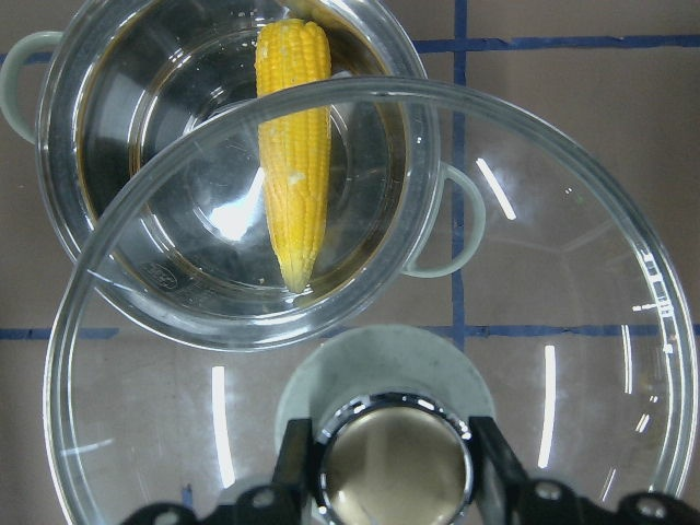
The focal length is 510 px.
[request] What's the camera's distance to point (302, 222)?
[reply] about 34.1 centimeters
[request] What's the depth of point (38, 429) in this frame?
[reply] about 46.1 centimeters
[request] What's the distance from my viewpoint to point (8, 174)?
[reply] about 43.6 centimeters
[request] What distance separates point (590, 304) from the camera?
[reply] about 43.0 centimeters
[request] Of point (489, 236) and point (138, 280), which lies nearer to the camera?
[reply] point (138, 280)
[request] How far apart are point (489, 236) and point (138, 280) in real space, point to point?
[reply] about 27.3 centimeters
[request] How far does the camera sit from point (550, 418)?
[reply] about 44.1 centimeters
